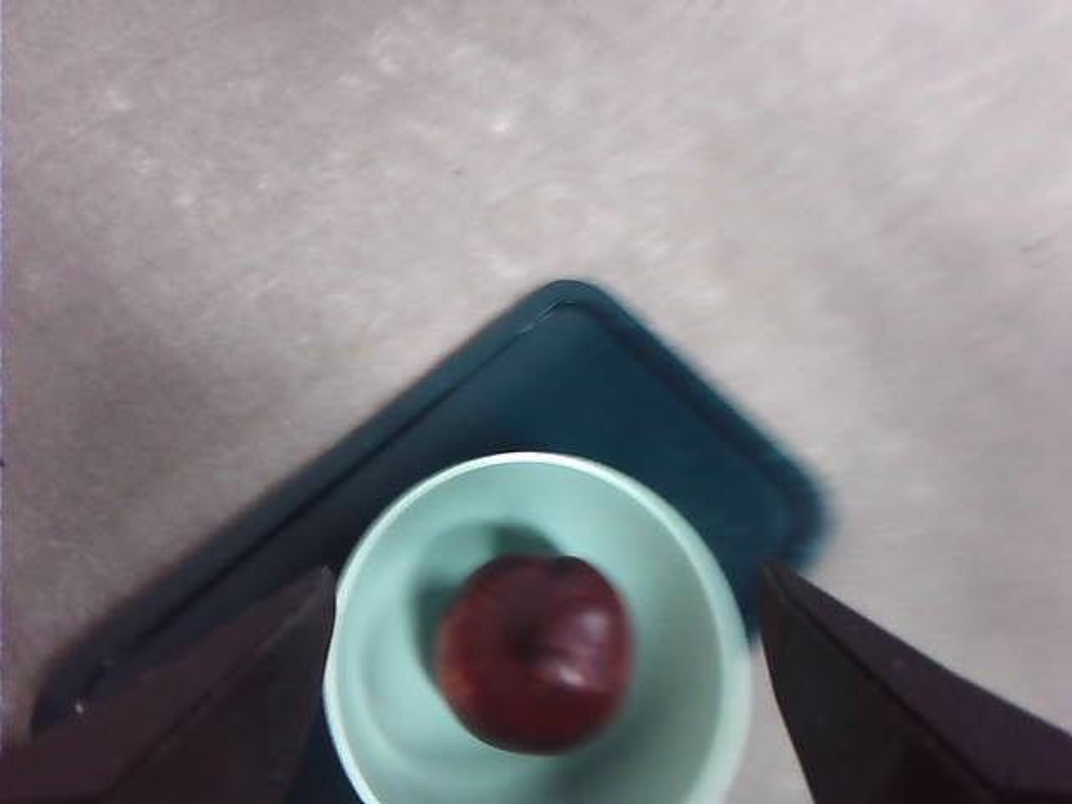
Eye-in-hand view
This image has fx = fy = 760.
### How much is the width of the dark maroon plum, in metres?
0.063

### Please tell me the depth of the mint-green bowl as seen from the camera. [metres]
0.253

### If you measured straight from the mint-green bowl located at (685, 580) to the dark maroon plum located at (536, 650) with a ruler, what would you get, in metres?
0.057

